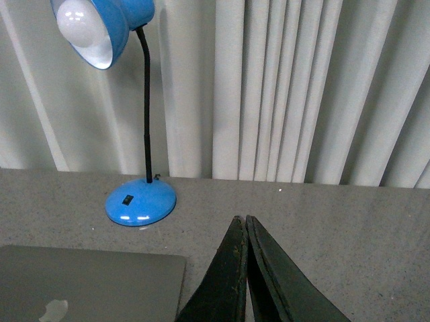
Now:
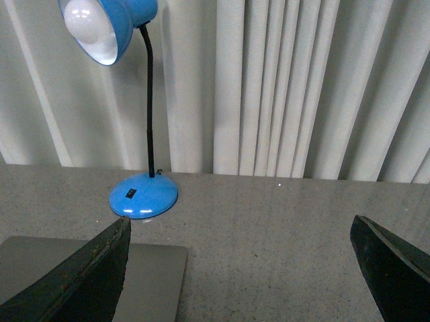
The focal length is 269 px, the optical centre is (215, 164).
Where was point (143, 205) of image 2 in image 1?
[140, 212]
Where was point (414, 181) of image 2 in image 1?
[417, 186]
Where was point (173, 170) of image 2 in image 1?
[171, 175]
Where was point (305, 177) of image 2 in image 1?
[306, 182]
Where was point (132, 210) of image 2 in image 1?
[129, 217]
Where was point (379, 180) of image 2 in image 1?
[381, 185]
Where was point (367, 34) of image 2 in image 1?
[370, 37]
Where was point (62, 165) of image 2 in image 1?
[58, 169]
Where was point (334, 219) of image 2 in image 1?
[336, 226]
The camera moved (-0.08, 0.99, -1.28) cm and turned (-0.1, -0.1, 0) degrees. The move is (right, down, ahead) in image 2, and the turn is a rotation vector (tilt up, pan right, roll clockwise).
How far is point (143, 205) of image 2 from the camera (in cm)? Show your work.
Same point in image 1: (140, 212)
Lens distortion: small
With the camera's turn undone = (140, 212) rotated by (0.1, 0.1, 0) degrees = (141, 211)
Parallax in y = 211 - 205 = 6 px, too small to triangulate
Depth ≈ 50.4 cm
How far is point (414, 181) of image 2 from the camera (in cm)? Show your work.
Same point in image 1: (417, 186)
Lens distortion: small
With the camera's turn undone = (417, 186) rotated by (0.1, 0.1, 0) degrees = (418, 186)
Parallax in y = 186 - 181 = 5 px, too small to triangulate
Depth ≈ 61.4 cm
